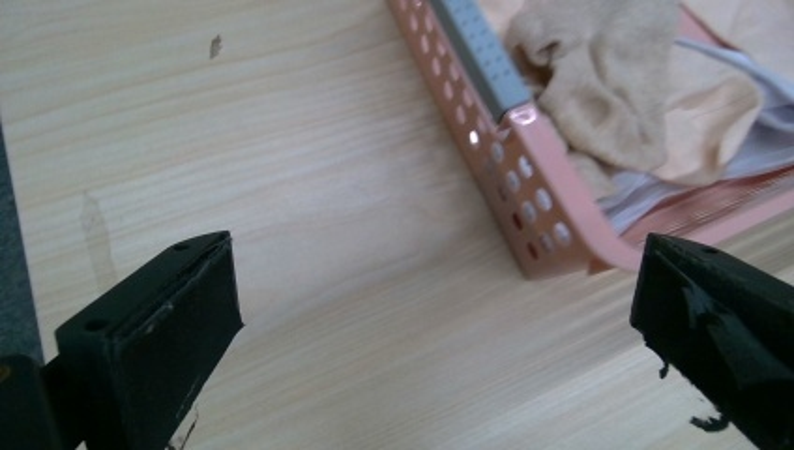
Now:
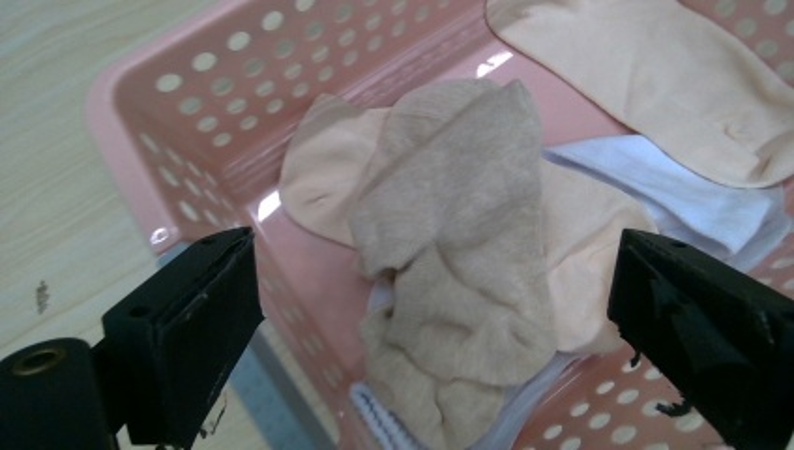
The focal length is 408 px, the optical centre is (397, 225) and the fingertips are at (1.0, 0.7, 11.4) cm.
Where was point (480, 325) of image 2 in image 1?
[616, 110]
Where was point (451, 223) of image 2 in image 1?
[608, 26]
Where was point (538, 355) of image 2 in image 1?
[655, 153]
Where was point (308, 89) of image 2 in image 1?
out of view
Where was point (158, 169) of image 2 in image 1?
out of view
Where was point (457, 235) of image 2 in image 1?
[612, 34]
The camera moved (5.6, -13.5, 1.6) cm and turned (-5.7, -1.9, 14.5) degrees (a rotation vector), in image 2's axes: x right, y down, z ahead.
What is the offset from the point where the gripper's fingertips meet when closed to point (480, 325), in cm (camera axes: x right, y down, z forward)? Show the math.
Same point in image 1: (616, 110)
Lens distortion: small
Without the rotation = (616, 110) rotated by (5.7, 1.9, -14.5) degrees = (600, 6)
Parallax in y = 6 − 325 = -319 px
Pixels from centre = 6 − 225 = -219 px
Depth = (focal length × move down − pixels from centre × move ahead) / parallax = (408 × (-13.5) − (-219) × 1.6) / (-319) = (-5508 − (-350.4)) / (-319) = -5157.6 / (-319) = 16.2 cm
Right of the camera = (x − centre x) × depth / focal length = (480 − 397) × 16.2 / 408 = 3.3 cm
Down from the camera = (y − centre y) × depth / focal length = (325 − 225) × 16.2 / 408 = 4.0 cm
Offset = (right, down, depth) − fingertips = (3.3, 4.0, 16.2) − (1.0, 0.7, 11.4) = (2.3, 3.3, 4.8) cm
Between the fingers? no
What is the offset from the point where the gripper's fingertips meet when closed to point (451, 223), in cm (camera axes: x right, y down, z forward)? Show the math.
Same point in image 1: (608, 26)
Lens distortion: small
Without the rotation = (608, 26) rotated by (5.7, 1.9, -14.5) degrees = (572, -84)
Parallax in y = -84 − 223 = -307 px
Pixels from centre = -84 − 225 = -309 px
Depth = (focal length × move down − pixels from centre × move ahead) / parallax = (408 × (-13.5) − (-309) × 1.6) / (-307) = (-5508 − (-494.4)) / (-307) = -5013.6 / (-307) = 16.3 cm
Right of the camera = (x − centre x) × depth / focal length = (451 − 397) × 16.3 / 408 = 2.2 cm
Down from the camera = (y − centre y) × depth / focal length = (223 − 225) × 16.3 / 408 = -0.1 cm
Offset = (right, down, depth) − fingertips = (2.2, -0.1, 16.3) − (1.0, 0.7, 11.4) = (1.2, -0.8, 4.9) cm
Between the fingers? no
